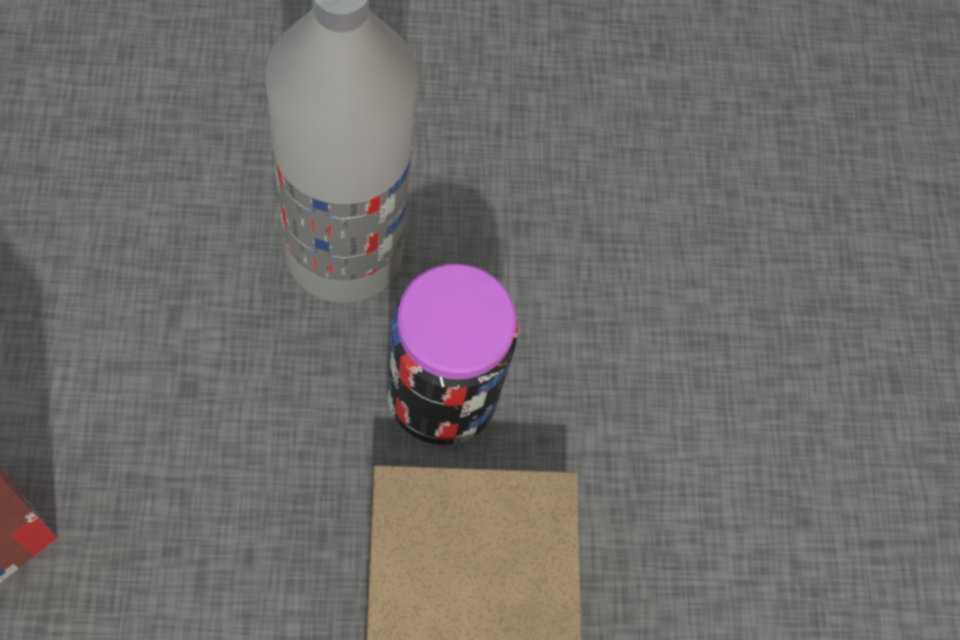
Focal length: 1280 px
Prompt: How distant is the spot at x=539, y=571 from the jar seen at x=450, y=353? Reply in plain English.
Response: The distance is about 15.4 cm.

Prompt: How distant is the spot at x=448, y=534 from the bottle seen at x=342, y=147? Reply in plain English.
Response: The distance is about 25.6 cm.

Prompt: How distant is the spot at x=328, y=394 from the spot at x=268, y=31? Reply in plain English.
Response: The distance is about 31.2 cm.

Prompt: How distant is the spot at x=490, y=345 from the spot at x=735, y=190? Reply in plain English.
Response: The distance is about 32.2 cm.

Prompt: how far away is the spot at x=268, y=31 from the camera in this shot
Reply in plain English.
Response: It's roughly 102.4 cm from the lens.

Prompt: How far away does the bottle seen at x=342, y=147 sit from the point where this was shot? Reply in plain English.
Response: That's 73.4 cm.

